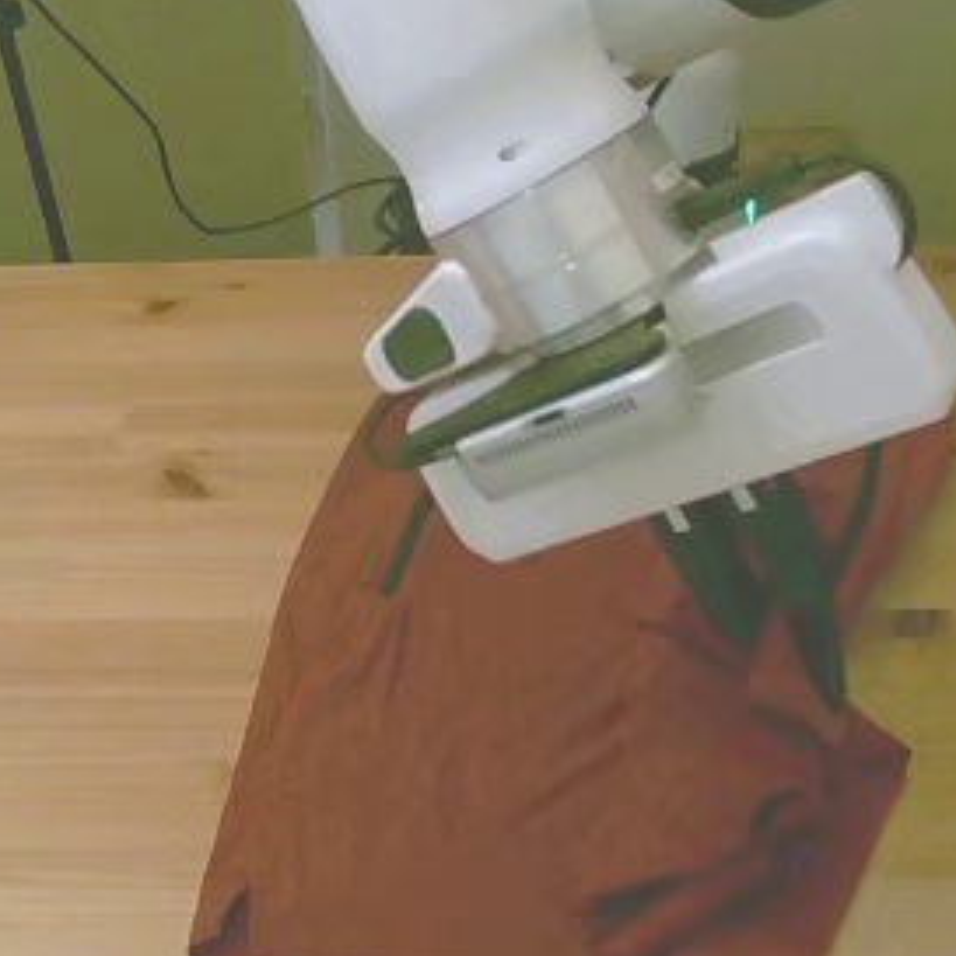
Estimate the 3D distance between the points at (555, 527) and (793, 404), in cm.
10.8
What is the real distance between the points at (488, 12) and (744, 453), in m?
0.167
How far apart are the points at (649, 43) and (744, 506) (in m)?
0.165
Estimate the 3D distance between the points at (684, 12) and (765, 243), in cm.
9.2
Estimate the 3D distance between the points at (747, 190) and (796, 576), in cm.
13.8
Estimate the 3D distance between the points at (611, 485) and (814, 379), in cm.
8.7
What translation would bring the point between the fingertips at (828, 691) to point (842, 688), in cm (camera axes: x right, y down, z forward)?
0.2, -0.4, -1.1
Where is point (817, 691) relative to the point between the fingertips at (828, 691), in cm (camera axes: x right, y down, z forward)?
-0.7, -0.3, -1.2
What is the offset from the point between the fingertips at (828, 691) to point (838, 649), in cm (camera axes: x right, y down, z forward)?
0.2, -1.7, -0.8
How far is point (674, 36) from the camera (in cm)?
48.1
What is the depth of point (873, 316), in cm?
42.3
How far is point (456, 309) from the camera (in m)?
0.467
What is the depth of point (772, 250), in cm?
43.0
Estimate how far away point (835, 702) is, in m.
0.498
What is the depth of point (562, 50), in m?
0.435
